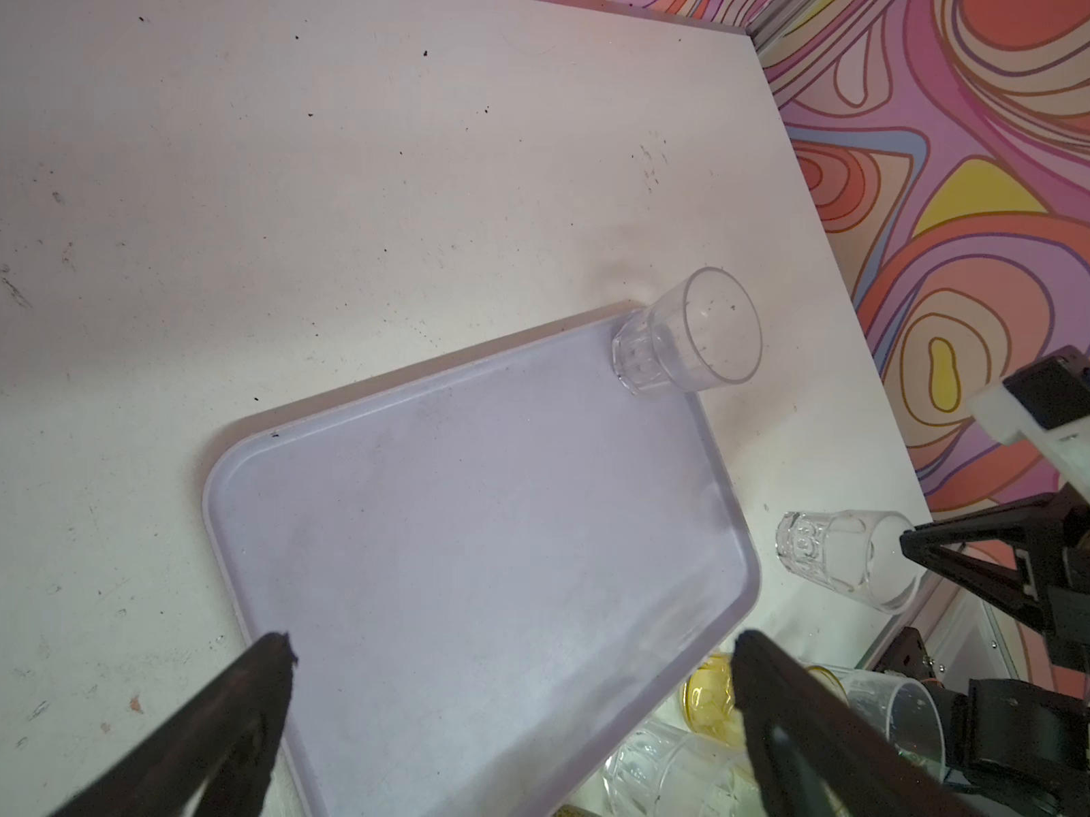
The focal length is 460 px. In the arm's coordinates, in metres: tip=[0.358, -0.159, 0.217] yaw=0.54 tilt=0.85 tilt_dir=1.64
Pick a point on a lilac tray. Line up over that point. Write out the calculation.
Lilac tray: at (483, 534)
Where the gripper would land: (349, 583)
Gap right in the image ≈ 0.085 m
Gap up in the image ≈ 0.026 m
Image right, in the arm's axes = (cos(yaw), sin(yaw)) = (cos(0.54), sin(0.54)) = (0.858, 0.514)
Image up, in the arm's axes = (-sin(yaw), cos(yaw)) = (-0.514, 0.858)
Move = gap right * image right + gap up * image up = 0.085 * (0.858, 0.514) + 0.026 * (-0.514, 0.858) = (0.060, 0.066) m
Goal = tip + move = (0.358, -0.159) + (0.060, 0.066) = (0.418, -0.093) m
Length of the move = sqrt(0.060^2 + 0.066^2) = 0.089 m
Already lined up (within 0.02 m)? 0.089 >= 0.02, so no
